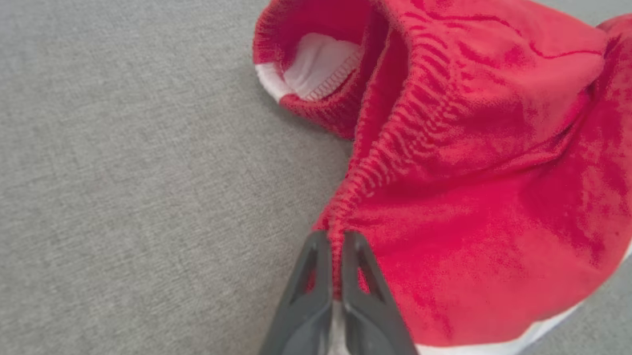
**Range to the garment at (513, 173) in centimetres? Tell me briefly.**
Its depth is about 15.2 centimeters.

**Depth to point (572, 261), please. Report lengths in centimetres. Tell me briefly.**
It's roughly 13.7 centimeters from the lens.

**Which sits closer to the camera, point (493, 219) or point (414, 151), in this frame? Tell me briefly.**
It's point (414, 151).

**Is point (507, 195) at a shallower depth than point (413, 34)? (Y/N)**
N

